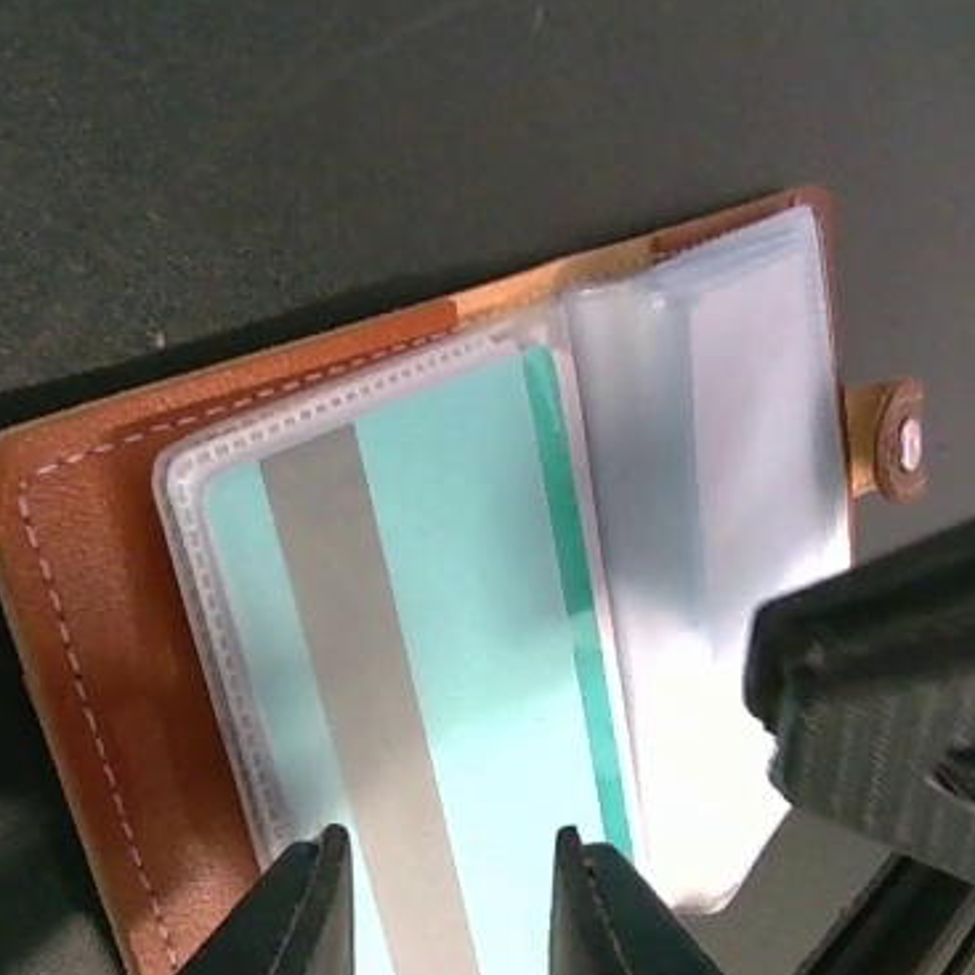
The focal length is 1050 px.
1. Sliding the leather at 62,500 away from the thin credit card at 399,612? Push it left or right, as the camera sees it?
left
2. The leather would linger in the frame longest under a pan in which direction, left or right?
left
